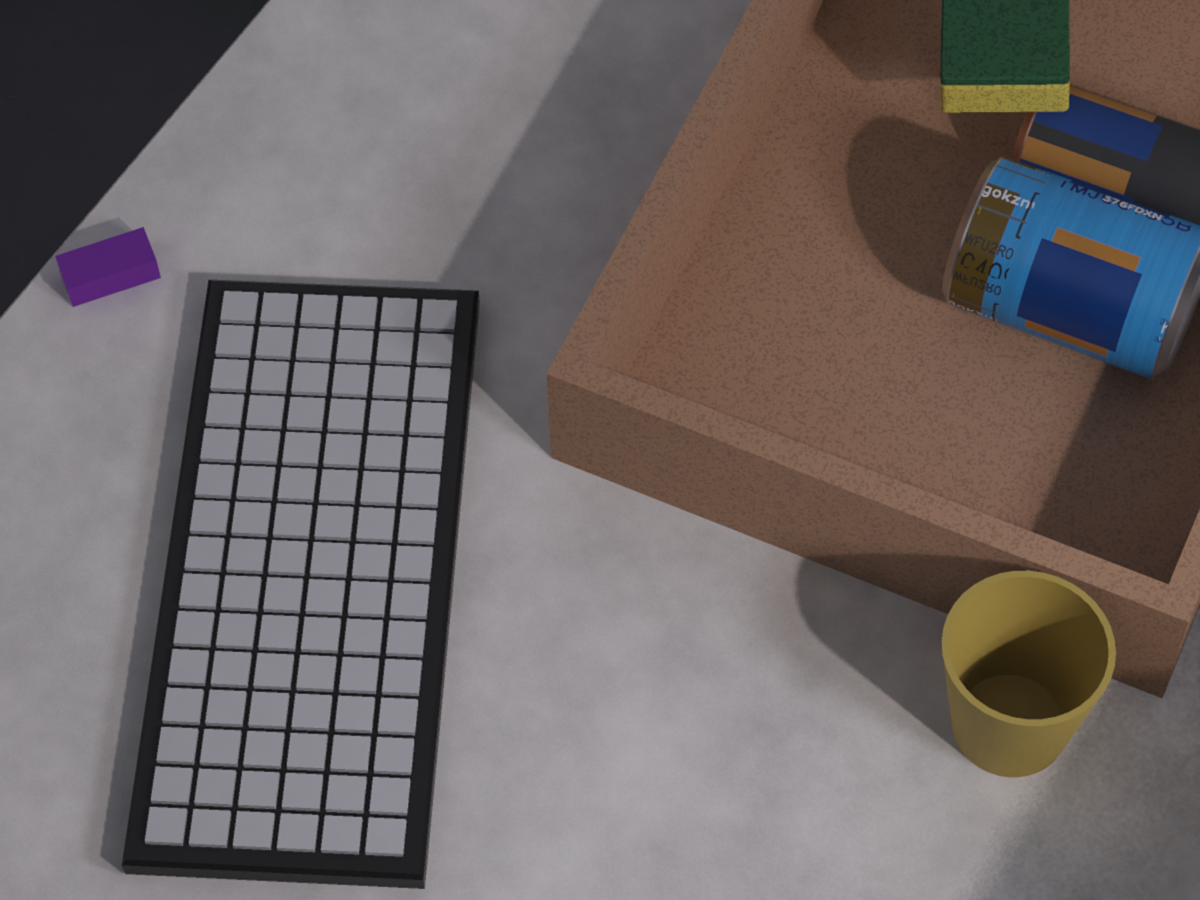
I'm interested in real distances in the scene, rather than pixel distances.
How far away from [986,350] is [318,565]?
333 millimetres

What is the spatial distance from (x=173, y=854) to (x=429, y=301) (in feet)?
0.976

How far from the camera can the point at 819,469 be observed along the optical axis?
4.296ft

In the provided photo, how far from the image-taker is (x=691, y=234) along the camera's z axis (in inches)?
56.73

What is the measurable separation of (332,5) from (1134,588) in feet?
1.742

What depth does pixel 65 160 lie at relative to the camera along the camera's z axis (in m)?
2.565

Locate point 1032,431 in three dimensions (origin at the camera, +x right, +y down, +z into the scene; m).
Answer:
(0.202, -0.009, 1.401)

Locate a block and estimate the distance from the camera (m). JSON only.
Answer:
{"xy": [108, 266], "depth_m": 1.440}

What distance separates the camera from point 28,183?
8.377 feet

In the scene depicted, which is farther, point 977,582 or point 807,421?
point 807,421

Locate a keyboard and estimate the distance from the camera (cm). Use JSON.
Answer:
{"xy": [308, 588], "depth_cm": 134.9}

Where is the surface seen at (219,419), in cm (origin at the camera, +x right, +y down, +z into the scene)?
(-17.7, -1.4, 139.4)

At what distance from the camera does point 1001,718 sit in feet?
4.089

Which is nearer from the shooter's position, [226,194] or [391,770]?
[391,770]

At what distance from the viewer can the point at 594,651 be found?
1350 millimetres

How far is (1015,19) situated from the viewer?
1.424 metres

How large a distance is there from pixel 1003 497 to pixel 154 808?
0.410 m

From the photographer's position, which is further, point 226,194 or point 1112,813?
point 226,194

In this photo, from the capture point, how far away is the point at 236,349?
1414 mm
